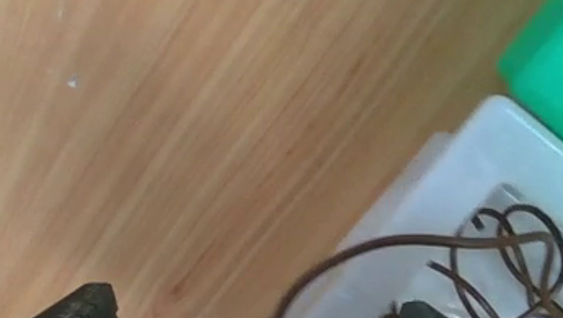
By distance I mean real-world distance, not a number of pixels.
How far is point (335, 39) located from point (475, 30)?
3.6 centimetres

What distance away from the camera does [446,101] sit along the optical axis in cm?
19.1

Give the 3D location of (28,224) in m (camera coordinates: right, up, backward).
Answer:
(-0.075, -0.019, -0.205)

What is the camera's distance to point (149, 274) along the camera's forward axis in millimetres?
205

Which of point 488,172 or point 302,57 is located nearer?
point 488,172

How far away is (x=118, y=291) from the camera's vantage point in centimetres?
20.6

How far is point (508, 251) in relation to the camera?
0.607 ft

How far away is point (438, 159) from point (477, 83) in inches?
3.19

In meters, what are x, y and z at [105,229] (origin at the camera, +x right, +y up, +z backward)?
(-0.052, -0.021, -0.204)

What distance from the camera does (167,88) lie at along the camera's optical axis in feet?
0.644

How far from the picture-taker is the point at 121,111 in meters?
0.198

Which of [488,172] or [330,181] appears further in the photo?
[330,181]

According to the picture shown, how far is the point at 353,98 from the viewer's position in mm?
193

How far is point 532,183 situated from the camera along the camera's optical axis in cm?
11.4

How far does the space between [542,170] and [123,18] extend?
0.407 feet

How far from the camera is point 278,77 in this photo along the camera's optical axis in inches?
7.63

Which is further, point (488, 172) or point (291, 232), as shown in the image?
point (291, 232)

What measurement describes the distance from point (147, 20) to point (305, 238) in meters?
0.074

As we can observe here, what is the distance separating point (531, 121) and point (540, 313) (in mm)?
97

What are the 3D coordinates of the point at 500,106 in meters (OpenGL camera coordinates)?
(0.034, 0.008, -0.113)
